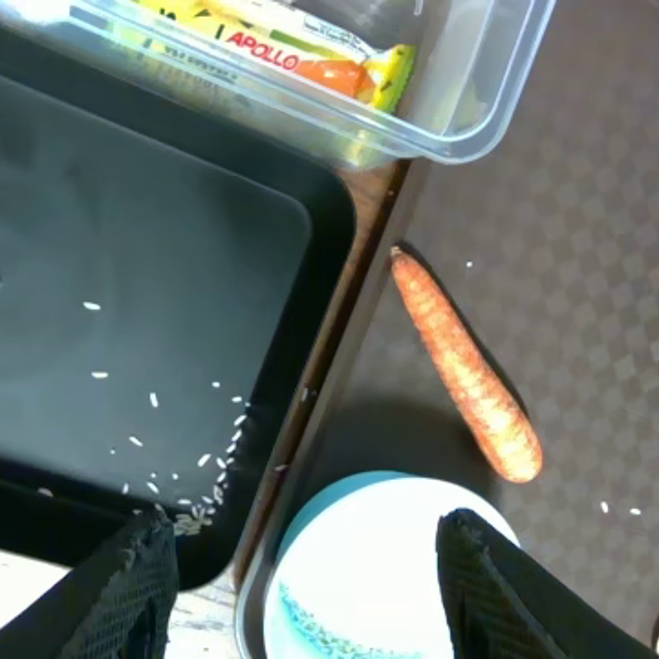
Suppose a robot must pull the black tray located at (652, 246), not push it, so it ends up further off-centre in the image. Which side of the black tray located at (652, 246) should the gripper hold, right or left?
right
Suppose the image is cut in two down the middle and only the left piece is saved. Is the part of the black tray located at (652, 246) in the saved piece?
no
